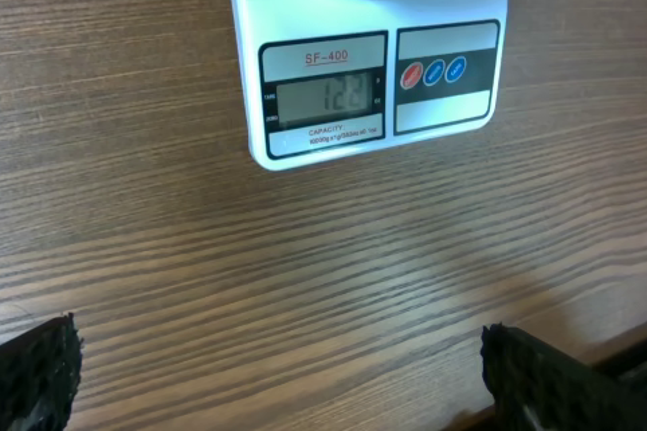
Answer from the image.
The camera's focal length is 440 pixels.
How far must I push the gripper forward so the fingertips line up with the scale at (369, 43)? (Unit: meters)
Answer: 0.152 m
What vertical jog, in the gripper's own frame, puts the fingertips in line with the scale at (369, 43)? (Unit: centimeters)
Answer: up 4.2 cm
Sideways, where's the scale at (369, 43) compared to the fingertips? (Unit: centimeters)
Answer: right 3.9 cm
